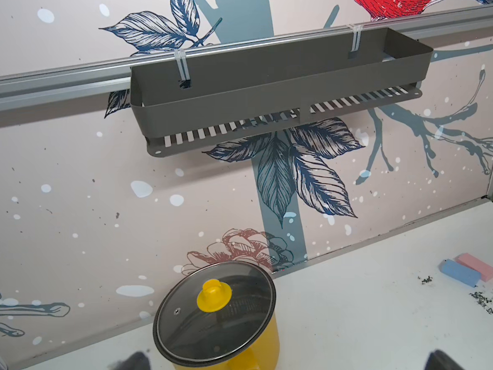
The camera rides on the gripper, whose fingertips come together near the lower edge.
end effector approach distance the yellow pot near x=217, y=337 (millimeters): 182
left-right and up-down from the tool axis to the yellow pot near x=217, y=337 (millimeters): left 86; down 211
